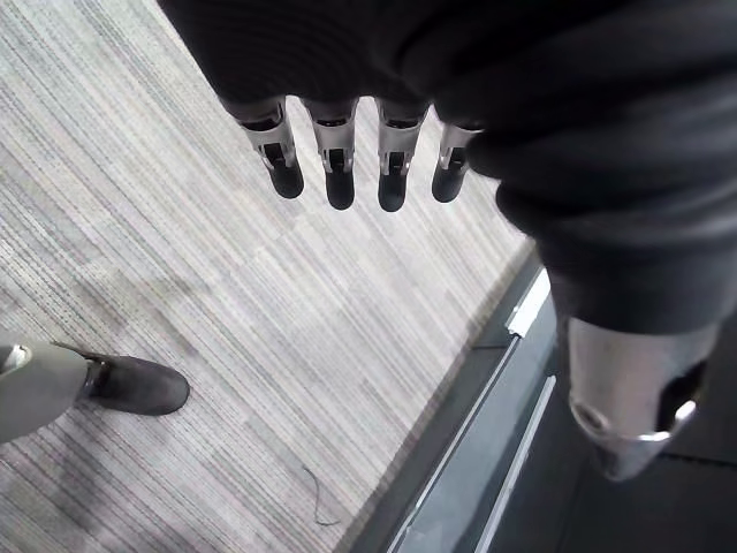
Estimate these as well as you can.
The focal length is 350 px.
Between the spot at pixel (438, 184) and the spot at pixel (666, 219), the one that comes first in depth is the spot at pixel (666, 219).
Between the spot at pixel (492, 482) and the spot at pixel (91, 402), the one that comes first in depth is the spot at pixel (91, 402).
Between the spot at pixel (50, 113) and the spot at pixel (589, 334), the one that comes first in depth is the spot at pixel (589, 334).
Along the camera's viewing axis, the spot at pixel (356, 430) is twenty-five inches out.
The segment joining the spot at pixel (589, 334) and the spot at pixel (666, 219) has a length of one inch.
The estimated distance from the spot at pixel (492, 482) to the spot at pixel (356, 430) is ten inches.
